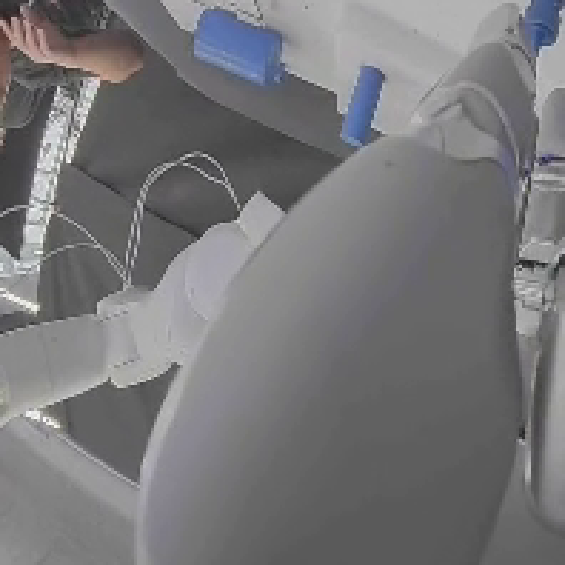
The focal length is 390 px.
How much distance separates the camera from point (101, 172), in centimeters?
148.3 centimeters
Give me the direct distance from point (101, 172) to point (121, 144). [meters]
0.131 meters
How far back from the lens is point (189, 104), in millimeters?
1317 millimeters
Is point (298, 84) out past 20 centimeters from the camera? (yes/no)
Yes
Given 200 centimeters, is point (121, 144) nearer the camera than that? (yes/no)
Yes
